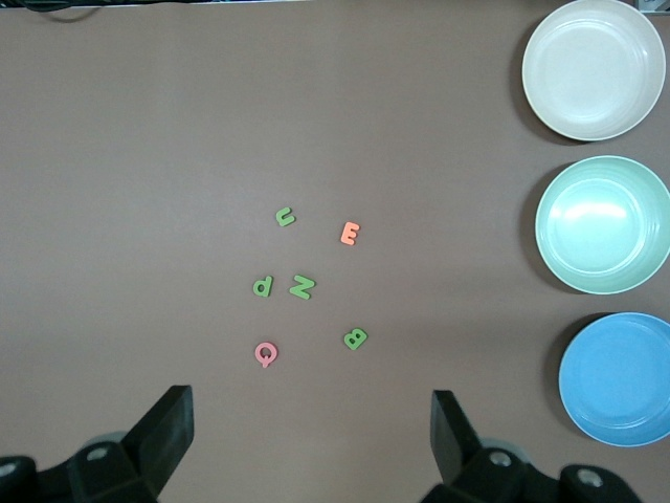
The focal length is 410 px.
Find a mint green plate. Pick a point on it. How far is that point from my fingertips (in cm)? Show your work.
Where the fingertips would meet: at (312, 409), depth ≈ 16.4 cm
Mint green plate: at (603, 212), depth ≈ 59.3 cm
Forward = object depth - fingertip depth = 59.3 - 16.4 = 42.9 cm
Right of the fingertips ≈ 40.2 cm
Down from the fingertips ≈ -12.7 cm
Straight-line distance = √(forward² + right² + down²) = √(42.9² + 40.2² + (-12.7)²) = 60.1 cm
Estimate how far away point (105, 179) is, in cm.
61.8
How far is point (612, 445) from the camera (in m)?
0.61
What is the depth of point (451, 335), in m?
0.61
